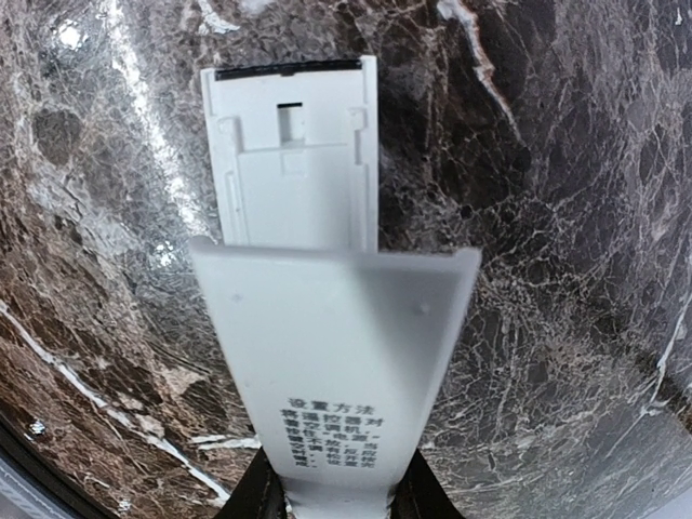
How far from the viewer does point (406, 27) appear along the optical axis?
70 mm

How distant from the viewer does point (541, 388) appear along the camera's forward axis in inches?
4.97

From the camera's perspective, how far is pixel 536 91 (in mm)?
77

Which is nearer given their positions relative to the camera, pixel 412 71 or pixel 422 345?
pixel 422 345

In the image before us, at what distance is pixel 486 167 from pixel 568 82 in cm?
3.4

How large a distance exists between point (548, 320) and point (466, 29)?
9.3cm

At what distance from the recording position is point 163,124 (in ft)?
0.252

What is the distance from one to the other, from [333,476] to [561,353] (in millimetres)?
99

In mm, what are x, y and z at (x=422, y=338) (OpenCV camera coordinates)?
(10, 9, 42)

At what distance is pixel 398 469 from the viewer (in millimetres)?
64

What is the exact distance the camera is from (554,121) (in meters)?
0.080

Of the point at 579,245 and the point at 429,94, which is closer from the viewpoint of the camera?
the point at 429,94

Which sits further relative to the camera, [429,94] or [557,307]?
[557,307]

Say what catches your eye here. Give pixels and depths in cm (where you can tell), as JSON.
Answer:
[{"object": "remote control", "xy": [292, 162]}, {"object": "flat white cover strip", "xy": [335, 357], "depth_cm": 4.5}]

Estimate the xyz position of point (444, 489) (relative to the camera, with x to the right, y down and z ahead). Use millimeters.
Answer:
(22, 47, 64)

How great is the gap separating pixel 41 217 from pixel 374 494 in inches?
4.56

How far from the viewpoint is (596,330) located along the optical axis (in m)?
0.115

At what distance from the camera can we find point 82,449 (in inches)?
5.28
